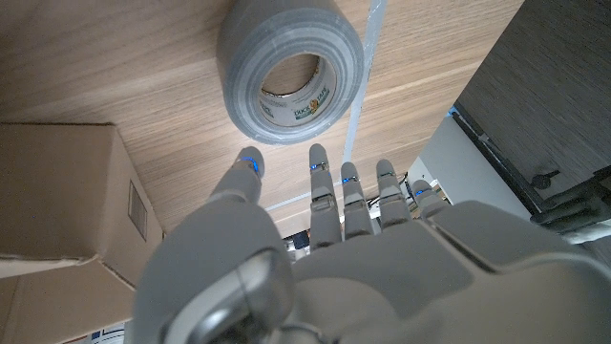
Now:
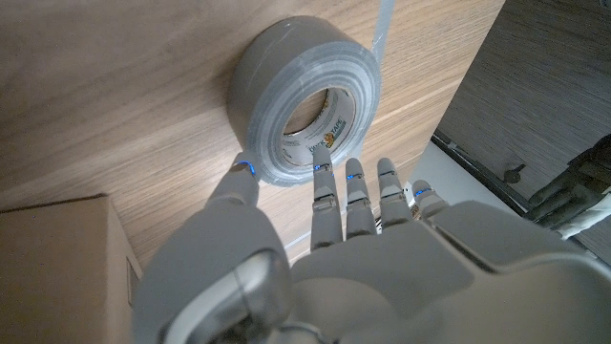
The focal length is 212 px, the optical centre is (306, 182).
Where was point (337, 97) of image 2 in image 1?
[325, 65]
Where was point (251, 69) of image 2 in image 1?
[233, 26]
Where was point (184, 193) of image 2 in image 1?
[180, 135]
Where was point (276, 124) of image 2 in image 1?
[252, 81]
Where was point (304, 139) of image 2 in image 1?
[291, 102]
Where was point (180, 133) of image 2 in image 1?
[174, 79]
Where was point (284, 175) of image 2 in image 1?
[264, 132]
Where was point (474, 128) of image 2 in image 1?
[509, 122]
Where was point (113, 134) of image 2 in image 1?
[116, 71]
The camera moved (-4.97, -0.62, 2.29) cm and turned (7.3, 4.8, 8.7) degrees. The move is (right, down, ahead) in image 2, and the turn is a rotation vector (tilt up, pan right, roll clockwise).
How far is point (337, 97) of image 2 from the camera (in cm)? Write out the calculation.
Same point in image 1: (325, 65)
Lens distortion: small, but non-square pixels can throw off triangulation
Estimated depth ≈ 21.9 cm
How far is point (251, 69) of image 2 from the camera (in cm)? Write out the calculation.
Same point in image 1: (233, 26)
Lens distortion: small, but non-square pixels can throw off triangulation
Estimated depth ≈ 15.7 cm
